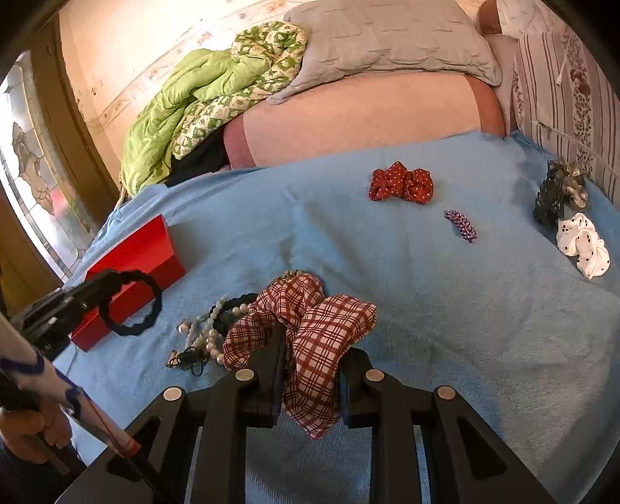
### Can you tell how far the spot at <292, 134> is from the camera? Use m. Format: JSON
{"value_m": 0.547}

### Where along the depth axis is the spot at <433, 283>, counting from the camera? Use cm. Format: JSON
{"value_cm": 19.1}

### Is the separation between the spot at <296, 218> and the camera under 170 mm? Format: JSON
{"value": false}

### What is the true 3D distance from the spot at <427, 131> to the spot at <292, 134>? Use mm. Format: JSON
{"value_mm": 347}

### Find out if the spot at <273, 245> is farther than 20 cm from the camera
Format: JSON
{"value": true}

